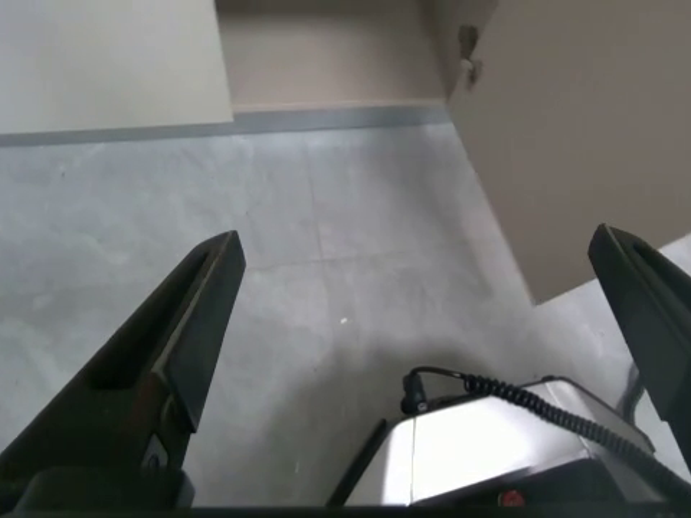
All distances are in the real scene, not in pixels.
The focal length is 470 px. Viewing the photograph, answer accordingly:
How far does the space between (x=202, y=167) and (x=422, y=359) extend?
0.522 m

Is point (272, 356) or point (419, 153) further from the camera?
point (419, 153)

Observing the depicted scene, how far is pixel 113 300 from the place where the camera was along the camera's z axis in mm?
773

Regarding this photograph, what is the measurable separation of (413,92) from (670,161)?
1.511ft

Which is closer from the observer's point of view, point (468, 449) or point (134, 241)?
point (468, 449)

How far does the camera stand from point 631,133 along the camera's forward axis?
1.573 feet

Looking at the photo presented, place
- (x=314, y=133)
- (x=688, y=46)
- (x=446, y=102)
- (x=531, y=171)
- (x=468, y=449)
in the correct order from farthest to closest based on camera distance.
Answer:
(x=314, y=133) → (x=446, y=102) → (x=531, y=171) → (x=468, y=449) → (x=688, y=46)

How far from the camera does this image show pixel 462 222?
2.954 feet

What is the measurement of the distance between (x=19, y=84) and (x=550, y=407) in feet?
2.593

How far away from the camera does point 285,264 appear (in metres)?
0.830

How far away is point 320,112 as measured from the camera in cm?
78.9

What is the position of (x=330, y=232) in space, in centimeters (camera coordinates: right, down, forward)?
(-2.7, -4.8, 85.9)

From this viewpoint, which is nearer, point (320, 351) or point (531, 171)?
point (531, 171)

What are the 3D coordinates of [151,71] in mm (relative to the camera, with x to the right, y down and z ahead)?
(-258, -251, 646)

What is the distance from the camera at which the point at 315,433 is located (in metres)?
0.742

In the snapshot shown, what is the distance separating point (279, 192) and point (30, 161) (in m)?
0.415

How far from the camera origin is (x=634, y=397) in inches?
30.87

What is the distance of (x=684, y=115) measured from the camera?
418 mm

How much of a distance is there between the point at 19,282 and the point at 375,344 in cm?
56.8

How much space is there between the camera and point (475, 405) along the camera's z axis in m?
0.552

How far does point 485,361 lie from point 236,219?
1.663 feet

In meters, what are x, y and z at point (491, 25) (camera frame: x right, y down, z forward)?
(0.212, -0.341, 0.666)

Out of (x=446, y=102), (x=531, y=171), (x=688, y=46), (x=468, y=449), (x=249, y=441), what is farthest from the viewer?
(x=446, y=102)
